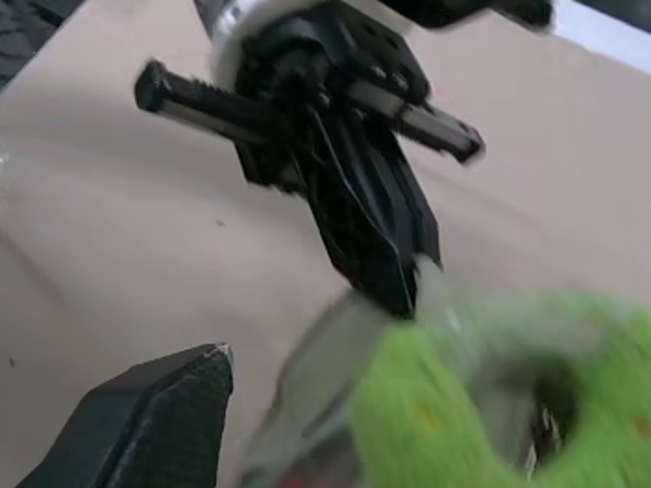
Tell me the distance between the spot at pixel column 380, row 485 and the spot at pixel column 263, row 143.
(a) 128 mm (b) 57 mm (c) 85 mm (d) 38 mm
a
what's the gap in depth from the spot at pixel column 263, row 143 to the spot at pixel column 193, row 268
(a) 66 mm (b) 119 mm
b
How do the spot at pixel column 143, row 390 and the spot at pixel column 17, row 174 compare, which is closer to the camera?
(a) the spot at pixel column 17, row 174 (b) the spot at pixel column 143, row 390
b
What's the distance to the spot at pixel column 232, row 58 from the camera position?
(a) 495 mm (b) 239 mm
b
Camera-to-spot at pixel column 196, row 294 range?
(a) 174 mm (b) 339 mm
b
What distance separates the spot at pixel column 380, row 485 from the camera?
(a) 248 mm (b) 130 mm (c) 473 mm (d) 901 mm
b
